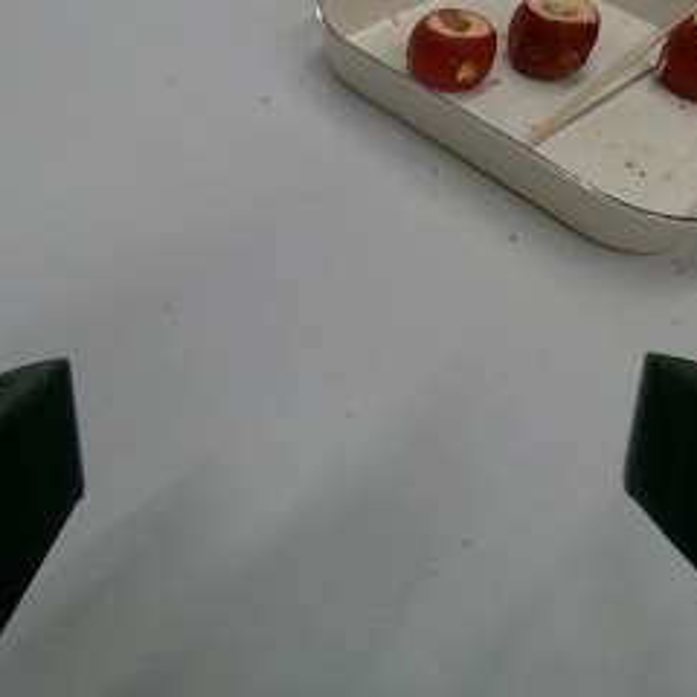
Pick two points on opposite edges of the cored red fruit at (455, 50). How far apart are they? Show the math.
Physical size ~ 2.8 cm
Edge pixels: (408, 50), (495, 50)
Size in the image = 495 - 408 = 87 px
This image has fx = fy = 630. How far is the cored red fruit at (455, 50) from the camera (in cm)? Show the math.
Distance from the camera = focal length * physical size / size in the image = 630 * 2.8 / 87 = 20.3 cm
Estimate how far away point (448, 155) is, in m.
0.198
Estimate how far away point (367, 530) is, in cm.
12.5
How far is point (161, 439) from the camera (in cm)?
13.3
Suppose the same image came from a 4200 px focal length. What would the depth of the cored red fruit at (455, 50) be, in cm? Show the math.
Distance from the camera = focal length * physical size / size in the image = 4200 * 2.8 / 87 = 135.2 cm
